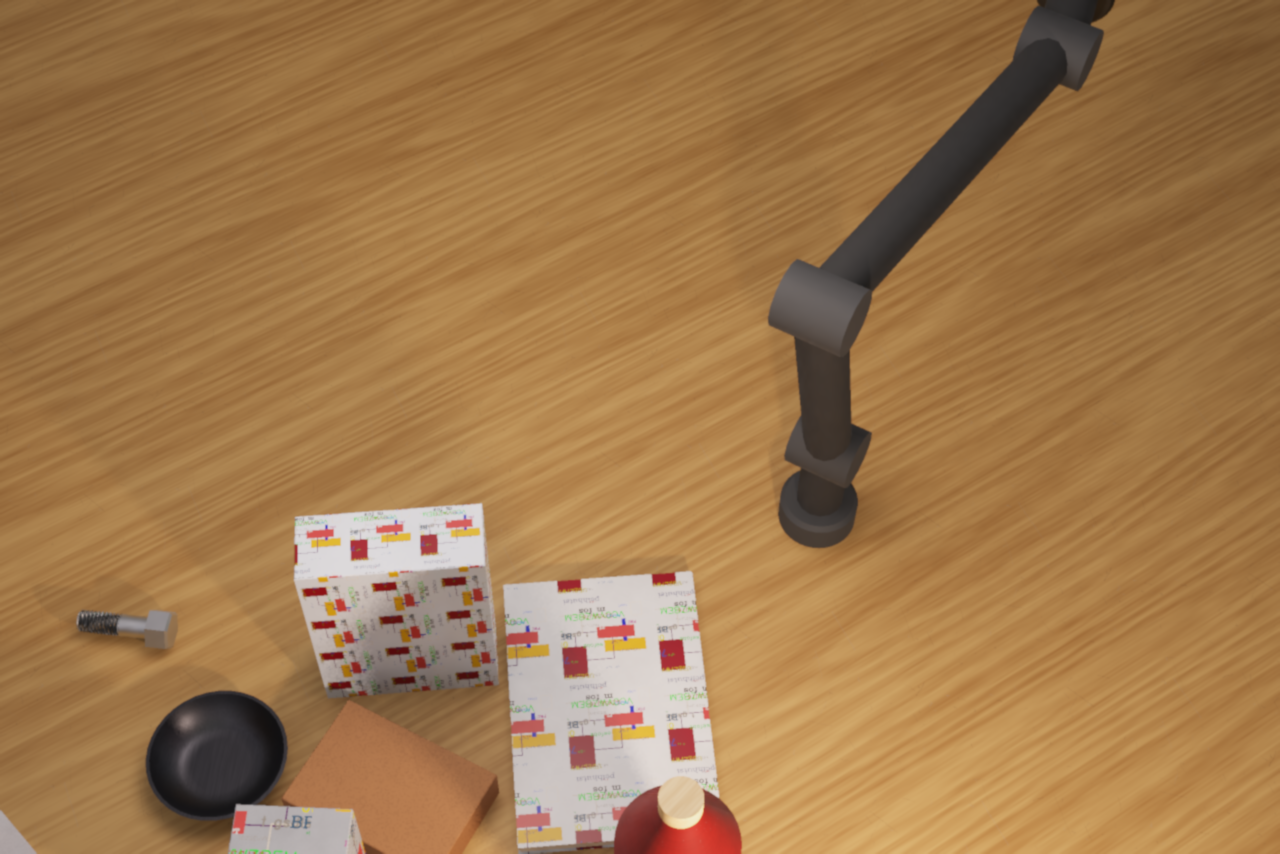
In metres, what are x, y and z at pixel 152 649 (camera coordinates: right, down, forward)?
(-0.422, 0.192, 1.629)

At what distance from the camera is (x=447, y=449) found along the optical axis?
174.9 centimetres

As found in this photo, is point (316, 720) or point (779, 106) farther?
point (779, 106)

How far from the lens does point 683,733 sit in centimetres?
157.4

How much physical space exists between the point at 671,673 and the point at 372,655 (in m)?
0.254

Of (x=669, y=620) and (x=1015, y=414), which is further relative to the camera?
(x=1015, y=414)

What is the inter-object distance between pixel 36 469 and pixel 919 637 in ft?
2.679

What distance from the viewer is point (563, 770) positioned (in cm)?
155.4

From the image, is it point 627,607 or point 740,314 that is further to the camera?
point 740,314

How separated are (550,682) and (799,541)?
0.861ft

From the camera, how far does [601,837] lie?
152.2cm

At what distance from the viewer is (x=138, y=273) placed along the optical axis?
6.108 feet

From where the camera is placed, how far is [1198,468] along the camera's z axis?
68.72 inches

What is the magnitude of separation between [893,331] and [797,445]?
0.282 m

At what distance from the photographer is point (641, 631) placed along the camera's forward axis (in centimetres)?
162.7

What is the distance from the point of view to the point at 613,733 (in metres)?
1.573

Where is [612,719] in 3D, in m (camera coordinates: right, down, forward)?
(-0.023, 0.246, 1.580)
